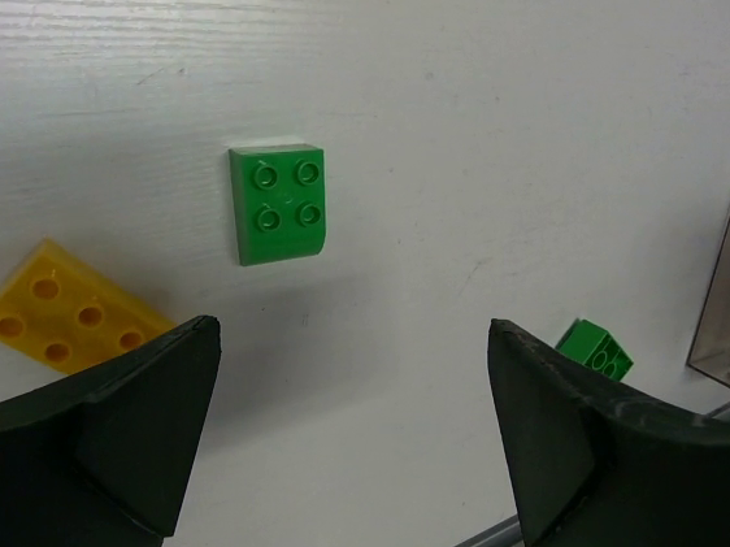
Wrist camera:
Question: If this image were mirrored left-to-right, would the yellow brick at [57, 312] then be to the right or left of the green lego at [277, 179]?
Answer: right

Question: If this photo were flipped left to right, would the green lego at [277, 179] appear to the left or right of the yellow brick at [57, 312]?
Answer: left

